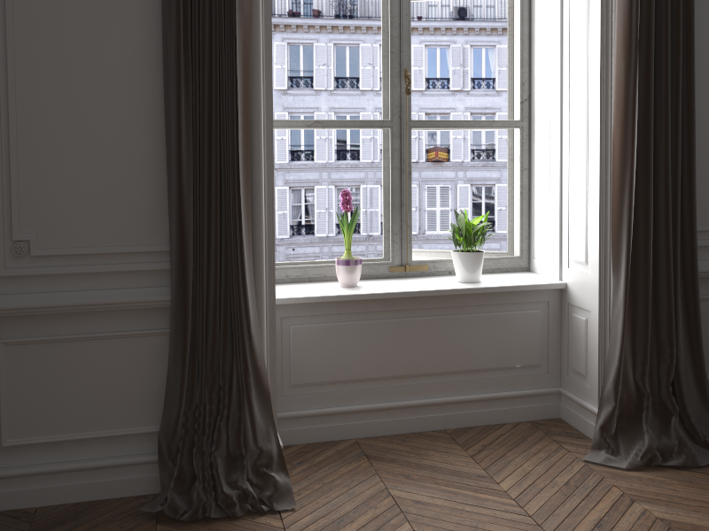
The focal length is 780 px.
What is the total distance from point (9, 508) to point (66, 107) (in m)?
1.53

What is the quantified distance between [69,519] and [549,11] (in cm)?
311

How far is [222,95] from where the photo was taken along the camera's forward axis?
2.98m

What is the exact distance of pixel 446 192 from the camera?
6987mm

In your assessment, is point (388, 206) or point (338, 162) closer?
point (388, 206)

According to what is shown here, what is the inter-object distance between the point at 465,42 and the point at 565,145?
10.9ft

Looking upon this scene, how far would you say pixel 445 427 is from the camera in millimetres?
3868

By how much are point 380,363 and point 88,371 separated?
1326mm

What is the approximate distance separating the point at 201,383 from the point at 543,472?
4.80 feet

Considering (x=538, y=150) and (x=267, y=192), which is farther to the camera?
(x=538, y=150)

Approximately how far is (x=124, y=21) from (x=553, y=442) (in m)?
2.61

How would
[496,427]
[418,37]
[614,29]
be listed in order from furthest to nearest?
[418,37] → [496,427] → [614,29]

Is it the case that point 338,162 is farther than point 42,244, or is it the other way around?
point 338,162

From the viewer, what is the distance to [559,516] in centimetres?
296

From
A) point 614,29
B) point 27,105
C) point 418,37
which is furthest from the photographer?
point 418,37

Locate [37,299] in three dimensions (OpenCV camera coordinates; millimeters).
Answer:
(-1193, 125, 3006)

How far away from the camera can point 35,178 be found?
297 cm

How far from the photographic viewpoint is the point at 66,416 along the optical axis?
3118 mm

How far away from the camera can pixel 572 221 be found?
3787 millimetres

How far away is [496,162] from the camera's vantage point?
6.97 metres

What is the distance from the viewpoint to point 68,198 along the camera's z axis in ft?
9.88

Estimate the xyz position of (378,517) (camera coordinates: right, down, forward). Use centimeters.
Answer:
(9, 92, 298)

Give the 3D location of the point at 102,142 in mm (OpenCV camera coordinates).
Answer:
(-971, -473, 3009)
